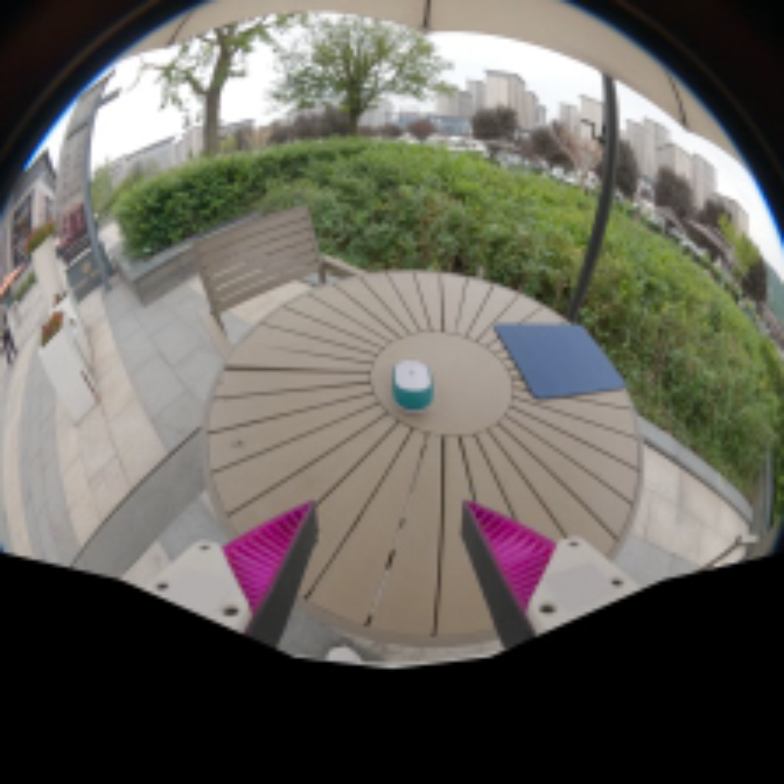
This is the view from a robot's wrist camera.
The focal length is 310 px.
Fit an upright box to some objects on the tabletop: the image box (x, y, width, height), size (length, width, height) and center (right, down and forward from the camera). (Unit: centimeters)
teal and white cup: [392, 360, 42, 53]; [7.7, 5.7, 4.0]; [3.0, -0.7, 45.1] cm

